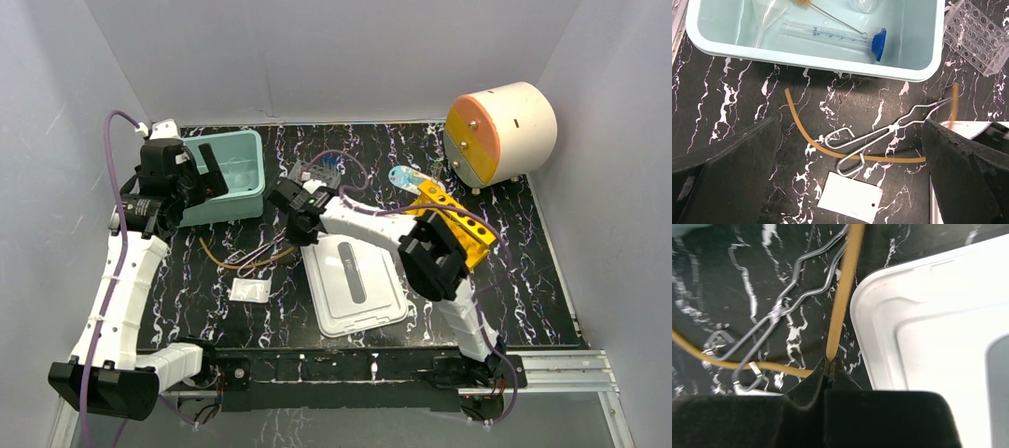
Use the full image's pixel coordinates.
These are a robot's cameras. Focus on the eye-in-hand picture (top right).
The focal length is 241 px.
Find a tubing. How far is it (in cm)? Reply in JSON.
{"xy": [805, 137], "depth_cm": 39.6}
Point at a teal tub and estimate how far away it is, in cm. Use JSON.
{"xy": [816, 64], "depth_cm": 26.6}
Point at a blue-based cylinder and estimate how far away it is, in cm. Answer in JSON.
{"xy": [835, 36], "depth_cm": 41.3}
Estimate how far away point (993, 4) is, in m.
0.474
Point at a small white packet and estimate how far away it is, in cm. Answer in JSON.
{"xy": [850, 197], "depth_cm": 39.9}
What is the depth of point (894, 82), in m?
0.430
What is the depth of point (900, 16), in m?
0.404
